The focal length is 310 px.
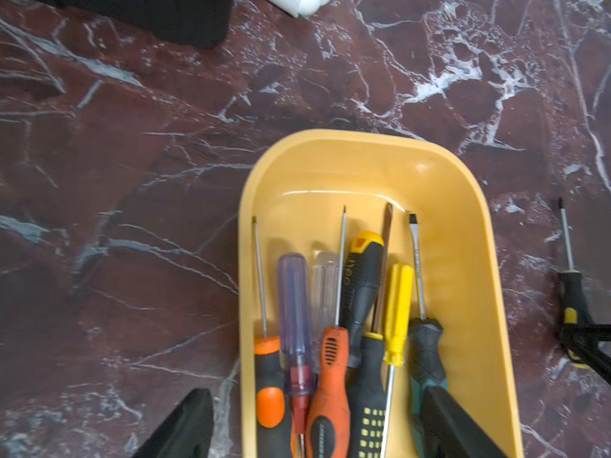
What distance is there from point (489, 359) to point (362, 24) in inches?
10.70

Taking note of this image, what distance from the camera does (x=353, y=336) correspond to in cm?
20.9

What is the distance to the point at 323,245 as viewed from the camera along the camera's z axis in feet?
0.757

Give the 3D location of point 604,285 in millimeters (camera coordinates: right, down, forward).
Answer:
(331, 59, 334)

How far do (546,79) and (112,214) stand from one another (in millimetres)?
458

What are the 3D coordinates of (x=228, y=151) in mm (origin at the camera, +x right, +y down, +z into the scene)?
(-54, -51, 221)

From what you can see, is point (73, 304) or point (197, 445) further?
point (73, 304)

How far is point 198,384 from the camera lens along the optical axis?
0.196 m

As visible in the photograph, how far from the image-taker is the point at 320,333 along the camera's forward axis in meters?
0.208

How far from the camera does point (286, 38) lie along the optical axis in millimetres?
249

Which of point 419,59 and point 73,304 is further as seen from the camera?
point 419,59

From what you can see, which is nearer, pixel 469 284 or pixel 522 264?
pixel 469 284

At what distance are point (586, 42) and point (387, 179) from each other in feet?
1.309

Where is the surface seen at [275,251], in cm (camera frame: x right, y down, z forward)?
(-2.0, 1.4, 21.8)

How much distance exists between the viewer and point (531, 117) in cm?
33.5

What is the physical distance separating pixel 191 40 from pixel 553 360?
15.85 inches

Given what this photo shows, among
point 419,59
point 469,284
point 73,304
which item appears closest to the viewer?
point 73,304

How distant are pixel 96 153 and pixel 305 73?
0.519 feet

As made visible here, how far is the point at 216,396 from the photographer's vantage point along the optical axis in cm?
19.8

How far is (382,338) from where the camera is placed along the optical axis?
0.226 metres

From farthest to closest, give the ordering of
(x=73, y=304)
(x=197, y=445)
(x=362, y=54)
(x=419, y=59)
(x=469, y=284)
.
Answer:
(x=419, y=59), (x=362, y=54), (x=469, y=284), (x=73, y=304), (x=197, y=445)

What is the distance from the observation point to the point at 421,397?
0.219 metres

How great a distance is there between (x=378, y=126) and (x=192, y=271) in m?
0.185
